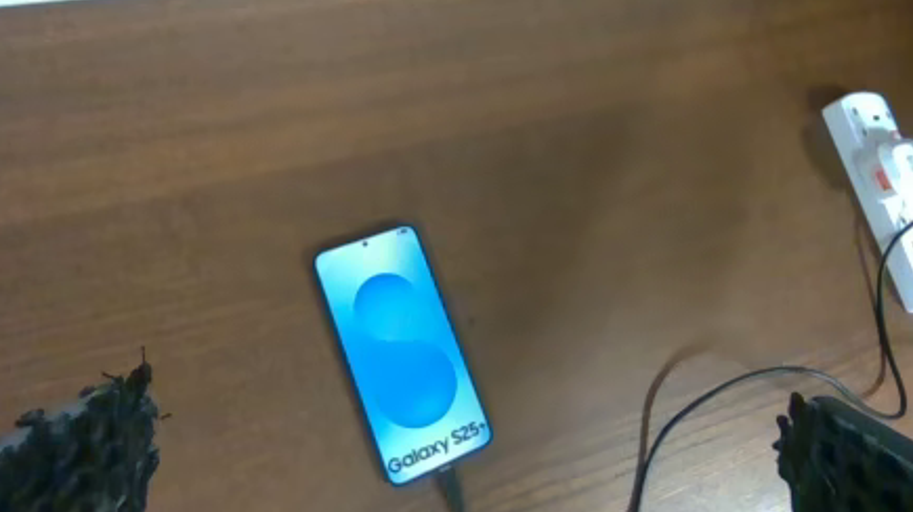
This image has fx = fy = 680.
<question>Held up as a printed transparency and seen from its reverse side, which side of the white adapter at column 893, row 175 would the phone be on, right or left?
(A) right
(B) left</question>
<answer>A</answer>
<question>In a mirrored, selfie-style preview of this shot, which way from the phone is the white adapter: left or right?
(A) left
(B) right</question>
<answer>A</answer>
